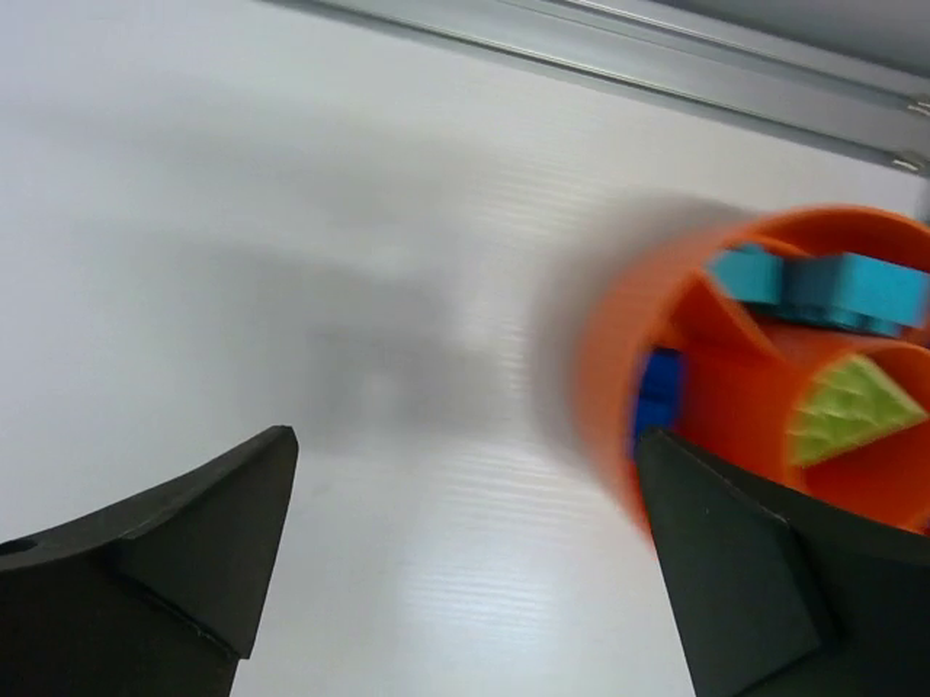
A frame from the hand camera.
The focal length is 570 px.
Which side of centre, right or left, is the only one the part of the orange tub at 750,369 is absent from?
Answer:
left
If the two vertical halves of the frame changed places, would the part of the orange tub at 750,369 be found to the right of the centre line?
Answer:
no
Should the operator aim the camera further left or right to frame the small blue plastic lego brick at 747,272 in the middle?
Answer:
right
